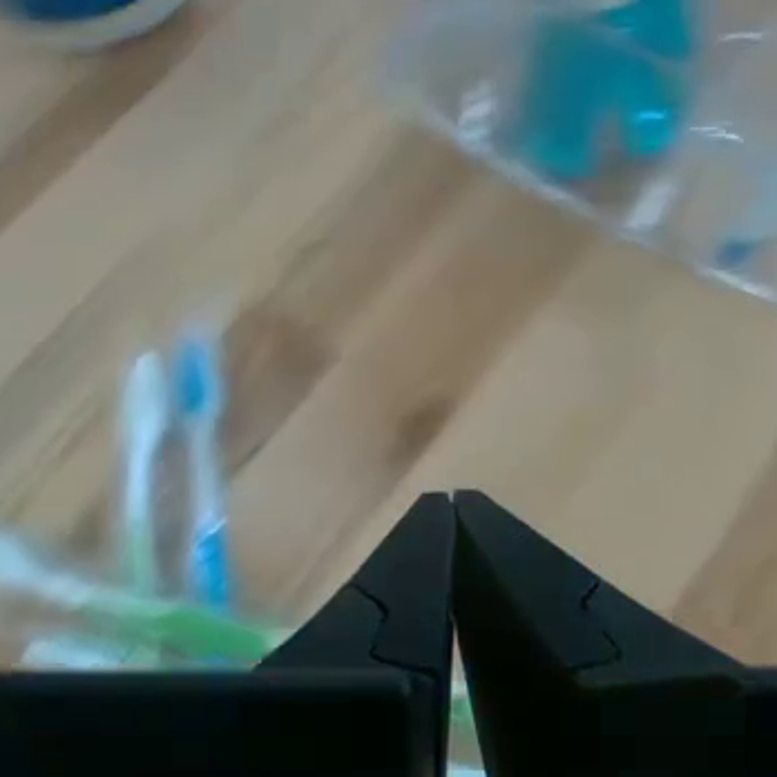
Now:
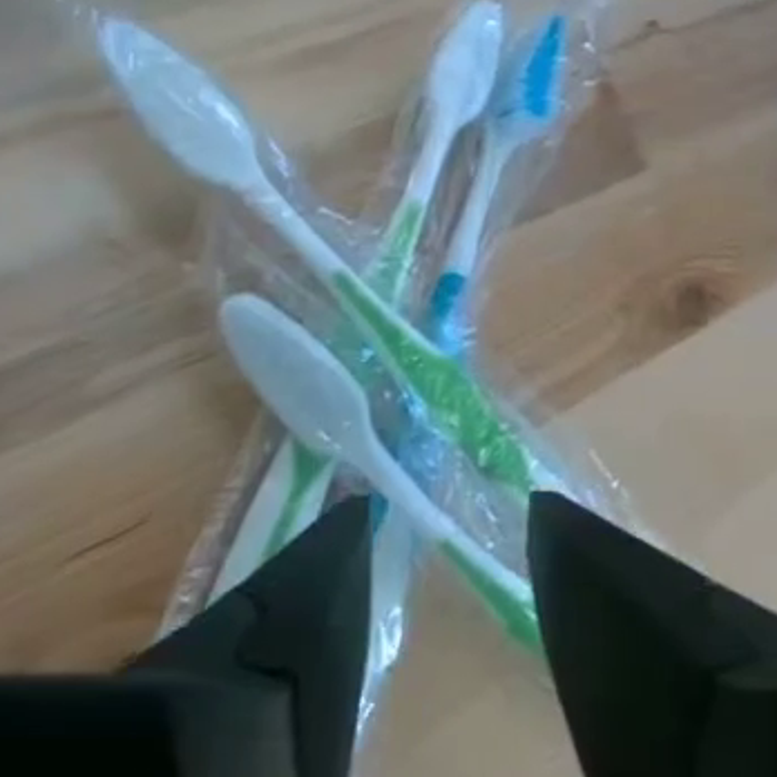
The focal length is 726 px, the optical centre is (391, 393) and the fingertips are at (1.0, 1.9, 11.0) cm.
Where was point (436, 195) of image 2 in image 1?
[156, 497]
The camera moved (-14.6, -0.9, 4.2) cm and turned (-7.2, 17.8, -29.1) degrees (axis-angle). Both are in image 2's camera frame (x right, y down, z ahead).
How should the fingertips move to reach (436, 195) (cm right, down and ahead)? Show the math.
Same point in image 1: (156, 497)
Lens distortion: small
Corrected for the turn = (156, 497) rotated by (7.2, -17.8, 29.1) degrees = (-123, 206)
Disparity in x = -123 - 436 = -559 px
Pixels from centre = -123 - 391 = -514 px
Depth = (focal length · move right - pixels from centre · move ahead) / disparity = (726 · (-14.6) - (-514) · 4.2) / (-559) = (-10599.6 - (-2158.8)) / (-559) = -8440.8 / (-559) = 15.1 cm
Right of the camera = (x - centre x) · depth / focal length = (436 - 391) · 15.1 / 726 = 0.9 cm
Down from the camera = (y - centre y) · depth / focal length = (195 - 393) · 15.1 / 726 = -4.1 cm
Offset = (right, down, depth) - fingertips = (0.9, -4.1, 15.1) - (1.0, 1.9, 11.0) = (-0.1, -6.0, 4.1) cm
Between the fingers? no
